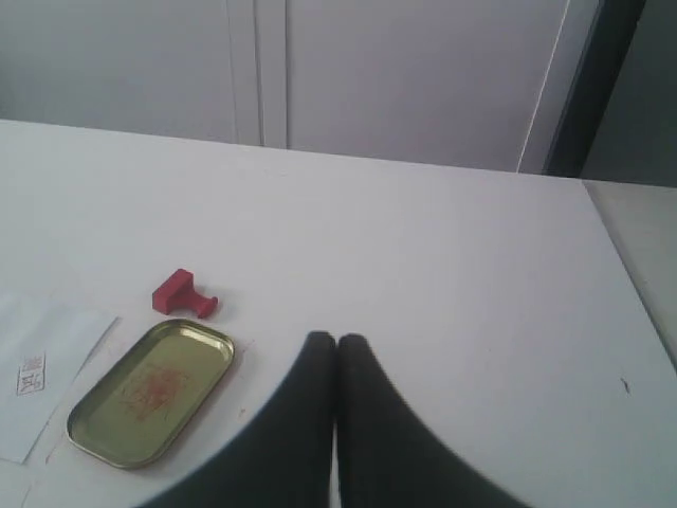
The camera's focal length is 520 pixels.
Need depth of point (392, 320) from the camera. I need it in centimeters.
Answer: It's about 50.2 centimeters away.
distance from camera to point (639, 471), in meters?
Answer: 0.387 meters from the camera.
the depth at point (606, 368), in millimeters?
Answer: Estimated at 461 millimeters.
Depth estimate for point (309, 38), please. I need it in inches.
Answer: Its depth is about 35.0 inches.
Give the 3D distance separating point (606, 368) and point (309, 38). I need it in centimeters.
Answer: Somewhere around 67.9 centimeters.
